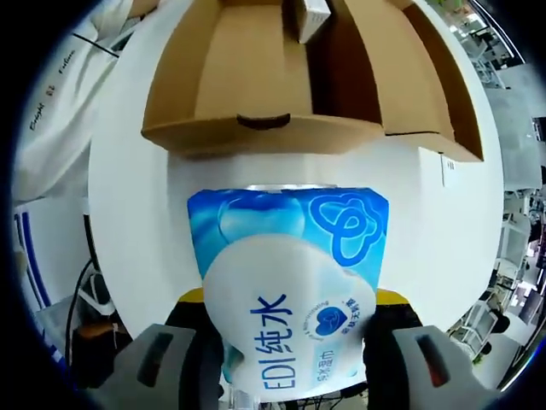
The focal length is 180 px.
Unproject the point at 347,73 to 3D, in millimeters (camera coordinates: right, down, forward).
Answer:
(54, -121, 122)

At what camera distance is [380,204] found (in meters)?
0.078

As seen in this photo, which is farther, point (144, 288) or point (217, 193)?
point (144, 288)

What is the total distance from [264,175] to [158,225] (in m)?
0.134

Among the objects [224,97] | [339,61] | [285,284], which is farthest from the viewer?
[224,97]

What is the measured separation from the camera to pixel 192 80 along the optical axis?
0.134 meters

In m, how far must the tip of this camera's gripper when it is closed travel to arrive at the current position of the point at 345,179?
0.119

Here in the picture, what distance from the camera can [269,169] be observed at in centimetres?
17.7

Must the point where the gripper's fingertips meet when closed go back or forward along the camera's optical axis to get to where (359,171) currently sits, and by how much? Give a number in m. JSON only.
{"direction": "forward", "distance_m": 0.064}

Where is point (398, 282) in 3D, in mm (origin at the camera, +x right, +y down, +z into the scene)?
(169, 112, 218)

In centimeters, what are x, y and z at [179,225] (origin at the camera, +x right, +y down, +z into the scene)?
(-11.6, 1.8, 16.9)

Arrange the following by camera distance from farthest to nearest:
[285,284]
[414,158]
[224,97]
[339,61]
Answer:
[414,158], [224,97], [339,61], [285,284]

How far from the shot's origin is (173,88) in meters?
0.099

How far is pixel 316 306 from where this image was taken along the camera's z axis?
2.46 inches

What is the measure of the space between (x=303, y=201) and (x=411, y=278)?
0.268 meters

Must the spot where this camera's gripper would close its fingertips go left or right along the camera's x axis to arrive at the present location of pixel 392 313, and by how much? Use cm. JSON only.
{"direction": "right", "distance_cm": 3.9}

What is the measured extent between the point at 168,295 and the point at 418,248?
0.359m

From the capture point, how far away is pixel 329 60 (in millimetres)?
144

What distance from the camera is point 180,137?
9.7 cm

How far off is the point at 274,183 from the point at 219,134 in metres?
0.085

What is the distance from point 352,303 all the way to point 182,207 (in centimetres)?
17.8

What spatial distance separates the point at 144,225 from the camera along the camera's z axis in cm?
16.2

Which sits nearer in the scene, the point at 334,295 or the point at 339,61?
the point at 334,295

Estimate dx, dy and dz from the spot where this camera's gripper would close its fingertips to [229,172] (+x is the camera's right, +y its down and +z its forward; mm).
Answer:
(-70, -92, 44)

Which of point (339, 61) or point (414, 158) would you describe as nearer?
point (339, 61)

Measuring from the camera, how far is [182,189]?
0.545 feet

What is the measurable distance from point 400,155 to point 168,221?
0.970 ft
